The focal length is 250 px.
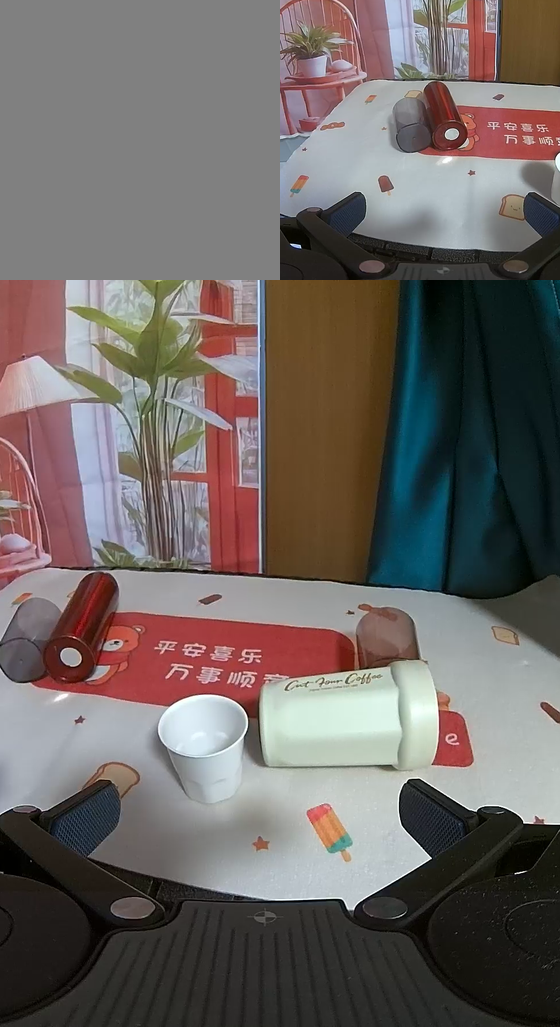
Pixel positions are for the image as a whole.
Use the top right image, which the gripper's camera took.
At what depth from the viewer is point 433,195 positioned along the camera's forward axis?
358 mm

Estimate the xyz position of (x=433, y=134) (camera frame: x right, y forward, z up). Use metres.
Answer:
(0.023, 0.419, 0.010)

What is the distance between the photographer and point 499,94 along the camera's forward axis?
23.33 inches

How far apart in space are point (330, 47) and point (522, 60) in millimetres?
691

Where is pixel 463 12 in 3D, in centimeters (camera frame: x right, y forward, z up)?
(14.0, 73.7, 42.9)

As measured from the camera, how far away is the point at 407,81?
0.707m

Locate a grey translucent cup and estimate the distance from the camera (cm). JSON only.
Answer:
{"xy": [412, 129], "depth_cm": 41.5}

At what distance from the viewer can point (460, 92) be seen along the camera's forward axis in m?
0.620

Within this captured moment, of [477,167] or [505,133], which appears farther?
[505,133]

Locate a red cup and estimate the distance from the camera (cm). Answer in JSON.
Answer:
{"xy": [445, 121], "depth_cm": 41.6}

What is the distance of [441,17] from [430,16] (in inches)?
1.58

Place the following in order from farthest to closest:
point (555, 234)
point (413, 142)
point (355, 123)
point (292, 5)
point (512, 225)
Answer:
point (292, 5) > point (355, 123) > point (413, 142) > point (512, 225) > point (555, 234)

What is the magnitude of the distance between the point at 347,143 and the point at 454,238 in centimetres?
29.3

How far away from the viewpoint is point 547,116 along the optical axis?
495 millimetres

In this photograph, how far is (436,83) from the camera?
54.1 centimetres

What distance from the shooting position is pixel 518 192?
0.343m

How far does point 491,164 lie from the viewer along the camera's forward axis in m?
0.398

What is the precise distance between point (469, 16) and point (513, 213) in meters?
0.678

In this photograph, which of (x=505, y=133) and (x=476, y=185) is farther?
(x=505, y=133)

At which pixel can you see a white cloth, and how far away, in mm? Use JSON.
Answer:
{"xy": [435, 186], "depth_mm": 372}
